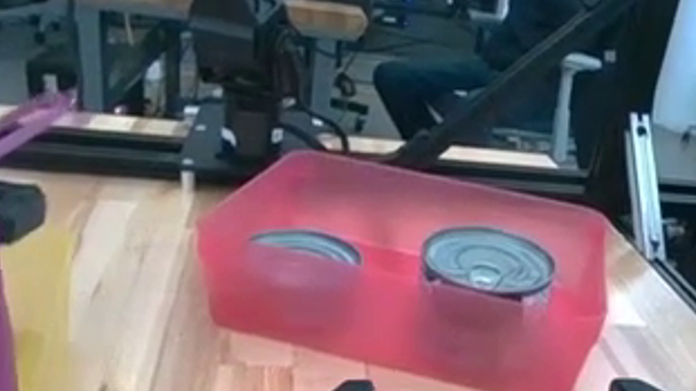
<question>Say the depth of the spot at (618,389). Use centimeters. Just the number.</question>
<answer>9.7</answer>
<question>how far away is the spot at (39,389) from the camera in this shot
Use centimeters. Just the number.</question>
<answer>39.6</answer>
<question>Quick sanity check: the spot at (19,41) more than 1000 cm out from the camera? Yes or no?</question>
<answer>No.</answer>
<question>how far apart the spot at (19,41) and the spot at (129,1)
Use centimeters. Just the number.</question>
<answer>285.9</answer>
